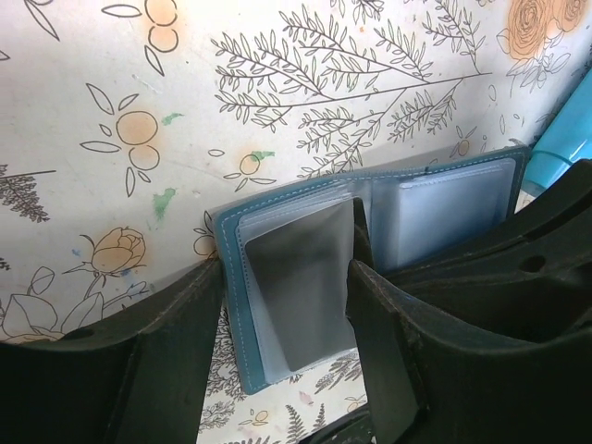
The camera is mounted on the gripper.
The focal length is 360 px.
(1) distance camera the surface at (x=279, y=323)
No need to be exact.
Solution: The range from the camera to the surface at (x=279, y=323) is 17 cm.
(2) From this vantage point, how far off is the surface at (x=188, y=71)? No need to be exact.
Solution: The estimated depth of the surface at (x=188, y=71) from the camera is 12 cm.
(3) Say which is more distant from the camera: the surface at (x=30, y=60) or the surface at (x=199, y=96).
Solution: Between the surface at (x=30, y=60) and the surface at (x=199, y=96), the object deeper in the scene is the surface at (x=199, y=96).
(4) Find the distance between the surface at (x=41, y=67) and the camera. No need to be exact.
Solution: The surface at (x=41, y=67) lies at roughly 10 cm from the camera.
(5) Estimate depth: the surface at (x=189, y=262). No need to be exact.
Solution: The distance between the lens and the surface at (x=189, y=262) is 14 cm.
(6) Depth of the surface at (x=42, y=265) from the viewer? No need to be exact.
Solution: The surface at (x=42, y=265) lies at roughly 12 cm from the camera.
